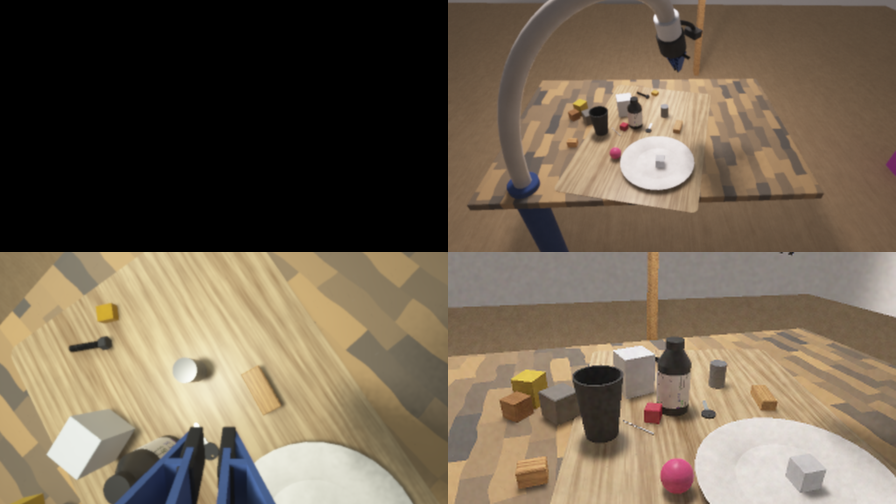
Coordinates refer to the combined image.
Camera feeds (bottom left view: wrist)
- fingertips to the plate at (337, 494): Right by 13.7 centimeters, down by 20.9 centimeters, forward by 16.7 centimeters.
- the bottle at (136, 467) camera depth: 28.2 centimeters.
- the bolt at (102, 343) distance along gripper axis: 27.7 centimeters.
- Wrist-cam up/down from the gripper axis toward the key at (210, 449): Down.
